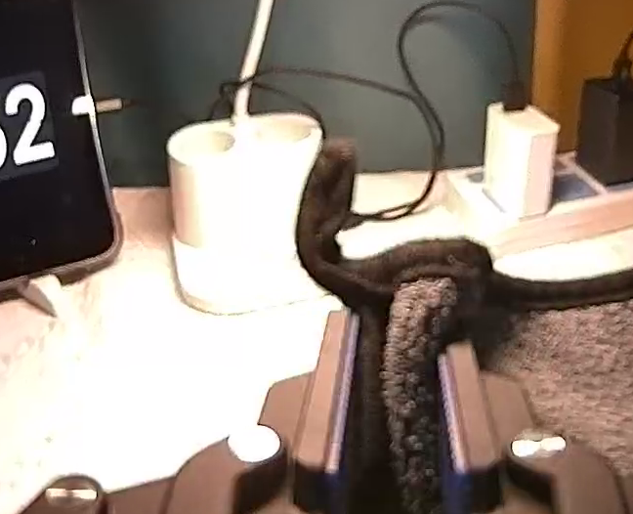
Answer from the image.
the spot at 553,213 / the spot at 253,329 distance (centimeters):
19.5
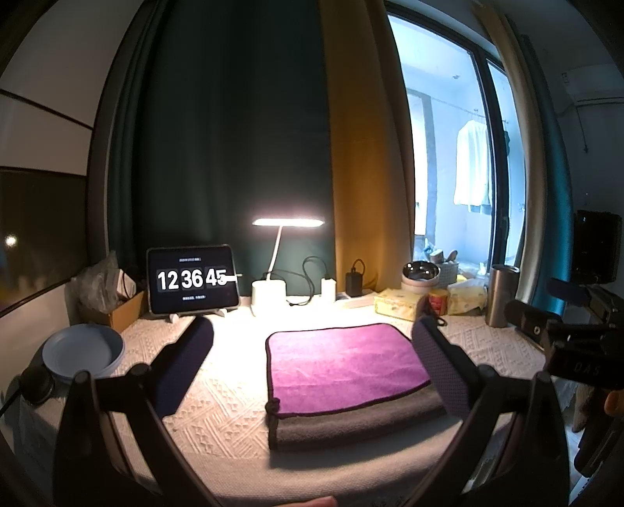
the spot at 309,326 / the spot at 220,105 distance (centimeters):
67.0
